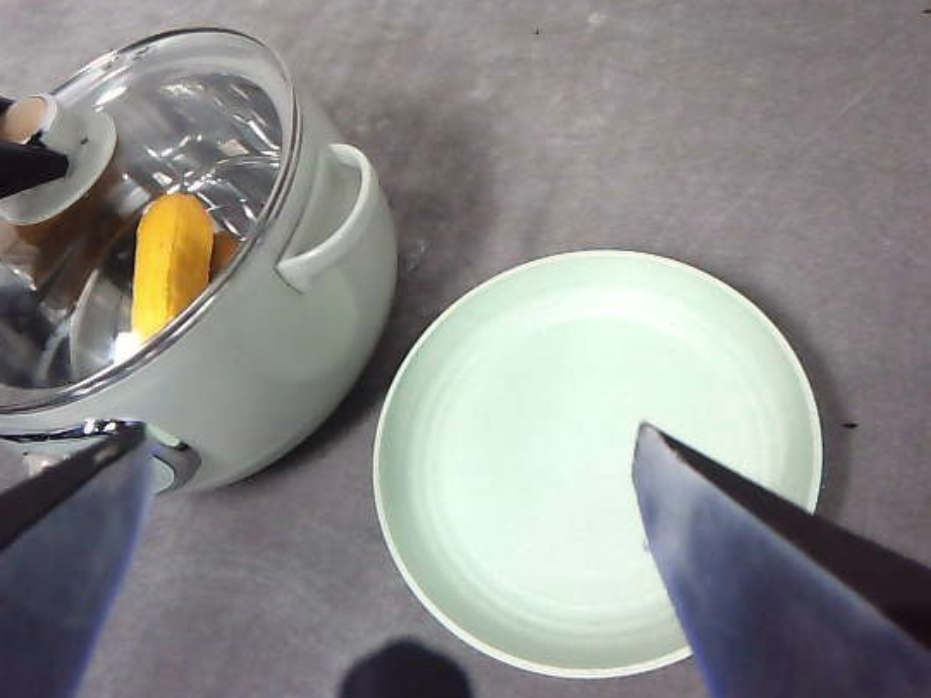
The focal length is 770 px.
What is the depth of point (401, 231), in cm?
48.9
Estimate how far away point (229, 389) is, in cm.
35.6
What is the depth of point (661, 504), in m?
0.105
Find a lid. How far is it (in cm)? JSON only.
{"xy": [226, 107], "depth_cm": 45.3}
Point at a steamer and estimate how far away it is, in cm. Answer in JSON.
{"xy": [277, 348], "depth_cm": 36.1}
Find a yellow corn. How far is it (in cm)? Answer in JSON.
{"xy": [171, 260], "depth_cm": 43.4}
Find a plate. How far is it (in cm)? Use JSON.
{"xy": [596, 451], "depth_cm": 36.3}
